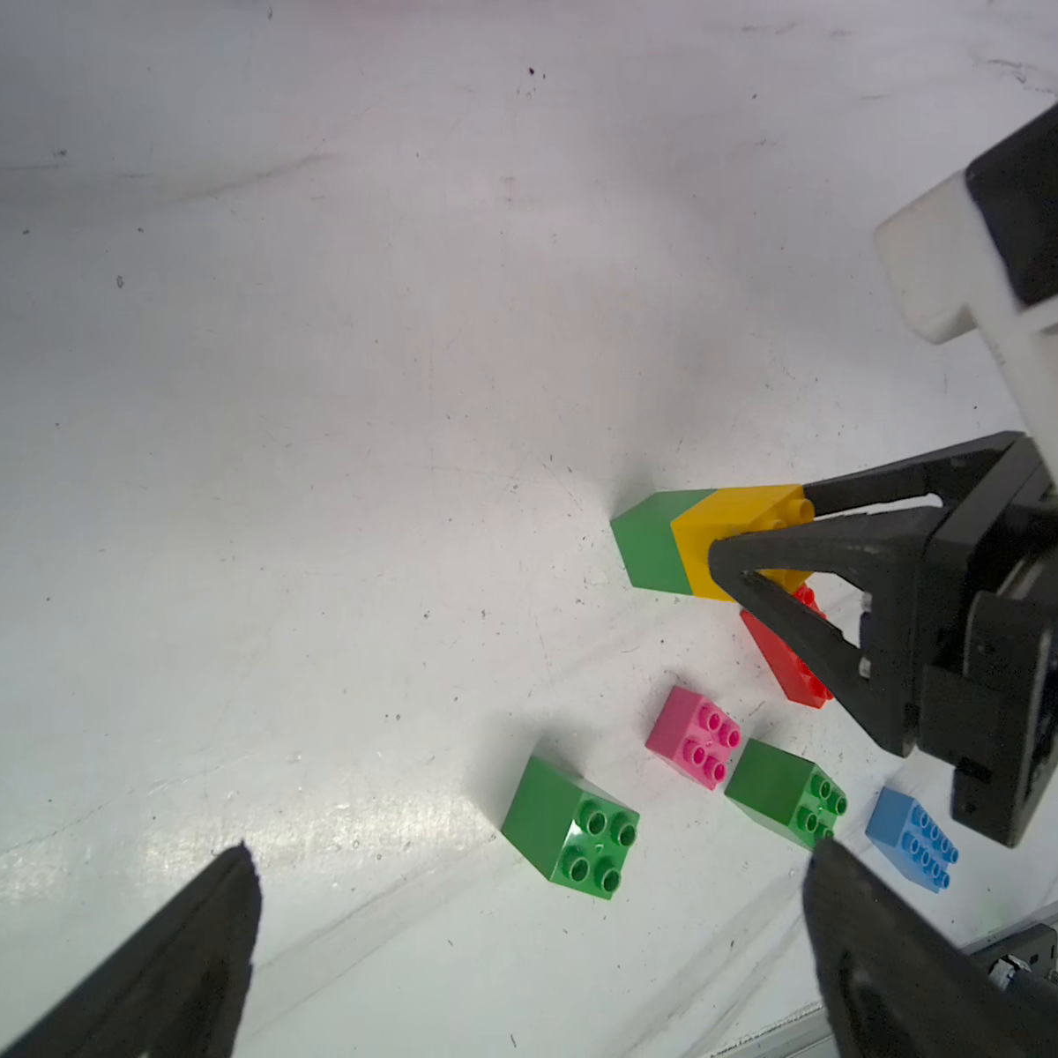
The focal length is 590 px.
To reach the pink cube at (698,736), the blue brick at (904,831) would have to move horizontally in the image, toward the left.
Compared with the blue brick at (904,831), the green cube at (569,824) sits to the left in the photo.
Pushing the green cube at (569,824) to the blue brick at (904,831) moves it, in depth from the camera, farther
